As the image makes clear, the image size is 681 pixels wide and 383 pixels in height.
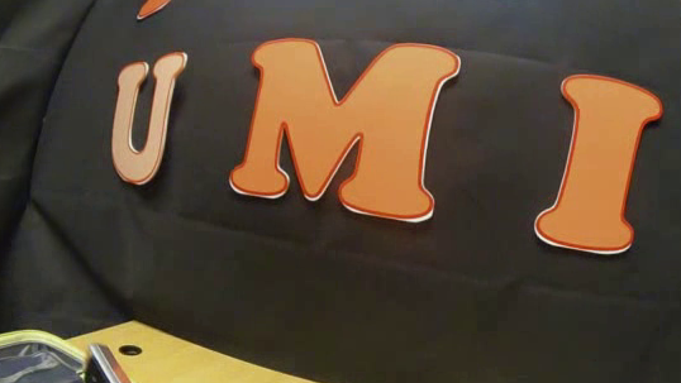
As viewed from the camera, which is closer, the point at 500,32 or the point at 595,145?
the point at 595,145

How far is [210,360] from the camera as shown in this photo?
71.9cm

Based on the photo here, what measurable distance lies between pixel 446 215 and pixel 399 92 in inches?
8.27

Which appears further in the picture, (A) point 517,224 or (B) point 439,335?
(B) point 439,335

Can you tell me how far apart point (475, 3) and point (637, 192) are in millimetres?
399

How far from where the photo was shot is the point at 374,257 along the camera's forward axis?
59.0 centimetres

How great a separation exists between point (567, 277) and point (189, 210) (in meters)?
0.648

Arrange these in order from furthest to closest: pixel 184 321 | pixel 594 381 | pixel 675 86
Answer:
pixel 184 321
pixel 594 381
pixel 675 86

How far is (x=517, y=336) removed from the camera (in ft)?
1.714

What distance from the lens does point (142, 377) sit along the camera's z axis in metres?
0.607

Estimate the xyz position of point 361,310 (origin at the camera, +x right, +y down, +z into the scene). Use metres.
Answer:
(0.028, 0.209, 0.610)

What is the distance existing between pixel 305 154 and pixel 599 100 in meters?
0.433

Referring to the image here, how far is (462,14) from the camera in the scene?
0.534 meters

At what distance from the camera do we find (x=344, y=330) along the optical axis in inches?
24.65

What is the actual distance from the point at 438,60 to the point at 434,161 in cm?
16.8

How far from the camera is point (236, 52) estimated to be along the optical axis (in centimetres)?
67.1

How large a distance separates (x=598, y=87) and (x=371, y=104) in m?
0.322

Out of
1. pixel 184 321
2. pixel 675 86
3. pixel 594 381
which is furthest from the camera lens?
pixel 184 321

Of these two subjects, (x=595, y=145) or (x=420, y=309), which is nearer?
(x=595, y=145)

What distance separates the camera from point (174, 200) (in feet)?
2.385

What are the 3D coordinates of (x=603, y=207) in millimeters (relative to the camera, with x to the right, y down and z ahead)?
(353, 16, 466)

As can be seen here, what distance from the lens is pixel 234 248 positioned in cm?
68.3

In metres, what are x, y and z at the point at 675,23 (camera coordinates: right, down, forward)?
(0.467, -0.330, 0.412)
